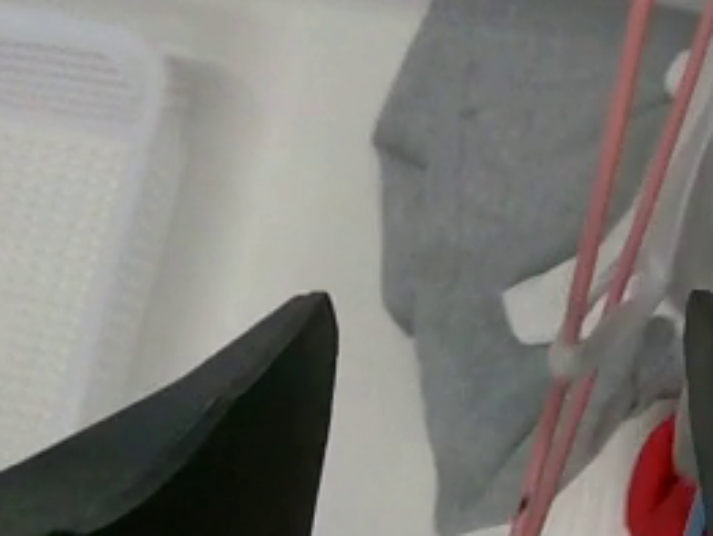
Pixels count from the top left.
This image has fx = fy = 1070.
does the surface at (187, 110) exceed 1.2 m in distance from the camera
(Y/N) N.
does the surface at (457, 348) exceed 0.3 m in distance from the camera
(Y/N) Y.
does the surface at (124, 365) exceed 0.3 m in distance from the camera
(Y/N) Y.
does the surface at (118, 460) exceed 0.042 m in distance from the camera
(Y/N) Y.
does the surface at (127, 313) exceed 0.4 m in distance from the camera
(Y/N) Y.
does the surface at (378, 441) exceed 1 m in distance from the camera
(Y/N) N.
